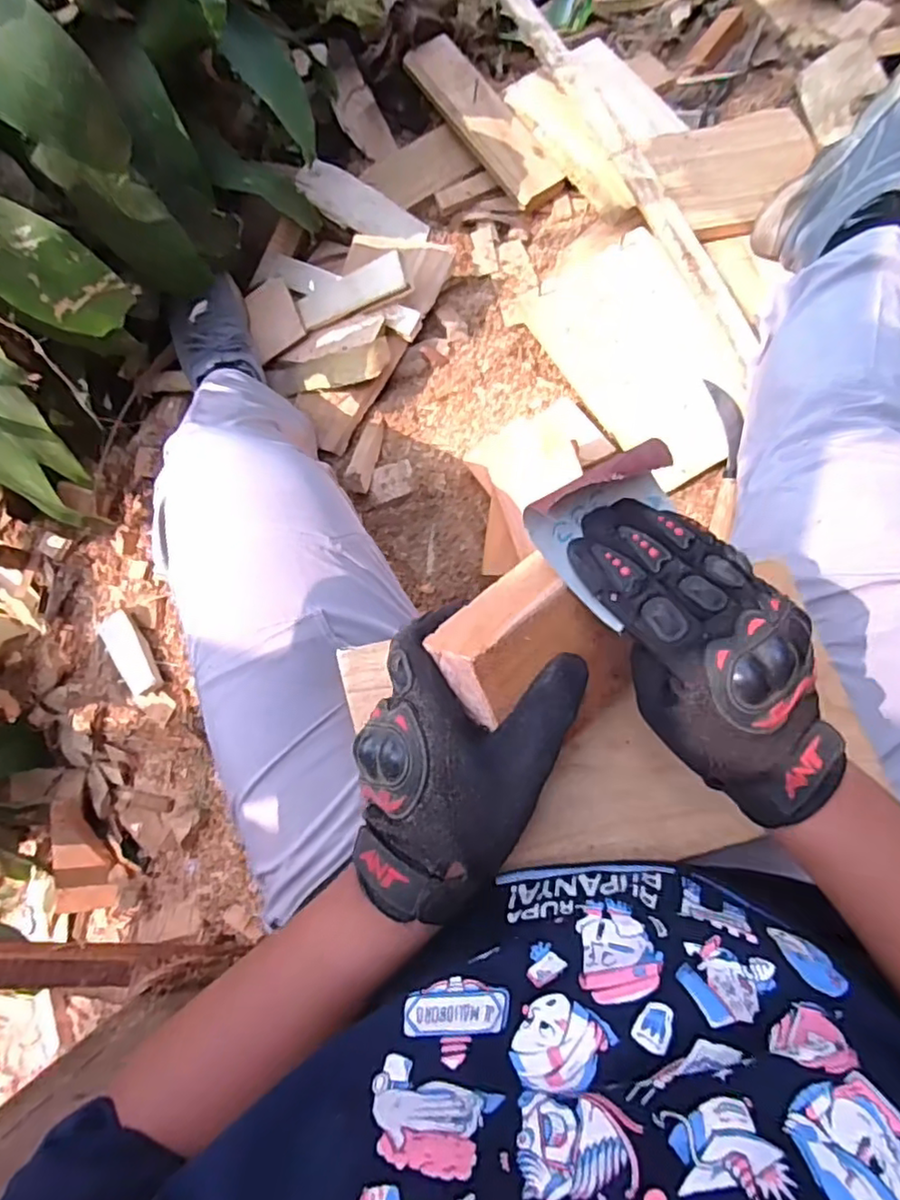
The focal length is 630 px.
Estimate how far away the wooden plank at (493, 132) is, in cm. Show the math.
Opposite edges: (421, 46), (547, 199)
Actual span ~ 30.9 cm
Span in the image = sqrt((547 - 421)**2 + (199 - 46)**2) = 198 px
Depth = focal length * actual span / span in the image = 630 * 30.9 / 198 = 98.3 cm
